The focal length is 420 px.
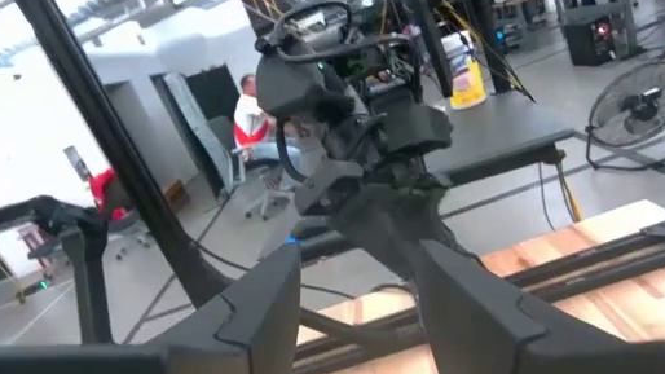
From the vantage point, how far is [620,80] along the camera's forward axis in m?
2.50

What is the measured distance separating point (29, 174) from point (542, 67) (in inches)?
255.73

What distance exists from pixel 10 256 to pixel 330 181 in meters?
6.10

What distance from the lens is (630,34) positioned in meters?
4.44

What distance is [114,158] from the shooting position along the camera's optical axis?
57.8cm

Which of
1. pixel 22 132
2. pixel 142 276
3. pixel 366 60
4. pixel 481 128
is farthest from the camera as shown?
pixel 22 132

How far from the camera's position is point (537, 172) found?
117.23 inches

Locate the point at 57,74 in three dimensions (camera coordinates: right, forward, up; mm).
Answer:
(-367, 546, 151)

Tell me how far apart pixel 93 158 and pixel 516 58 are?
237.91 inches

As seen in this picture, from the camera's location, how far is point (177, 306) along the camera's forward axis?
331.0 cm

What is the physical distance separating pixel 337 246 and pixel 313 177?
715 millimetres

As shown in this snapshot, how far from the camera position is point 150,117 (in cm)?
550.6

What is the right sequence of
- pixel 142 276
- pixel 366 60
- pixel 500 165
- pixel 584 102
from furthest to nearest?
pixel 142 276 → pixel 584 102 → pixel 500 165 → pixel 366 60

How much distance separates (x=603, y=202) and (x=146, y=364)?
2.80 meters

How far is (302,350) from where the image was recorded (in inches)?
29.75

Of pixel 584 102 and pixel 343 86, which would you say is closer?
pixel 343 86

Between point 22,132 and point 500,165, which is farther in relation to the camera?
point 22,132

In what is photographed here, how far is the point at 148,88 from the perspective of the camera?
546.4 cm

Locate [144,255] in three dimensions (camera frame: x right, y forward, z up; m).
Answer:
(-2.230, 4.890, -0.812)

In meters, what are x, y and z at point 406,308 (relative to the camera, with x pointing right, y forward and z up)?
(0.136, 0.767, -0.222)

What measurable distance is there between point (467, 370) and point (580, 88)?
4906 mm

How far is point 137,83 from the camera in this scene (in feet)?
17.75

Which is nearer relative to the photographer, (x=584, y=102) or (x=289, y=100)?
(x=289, y=100)
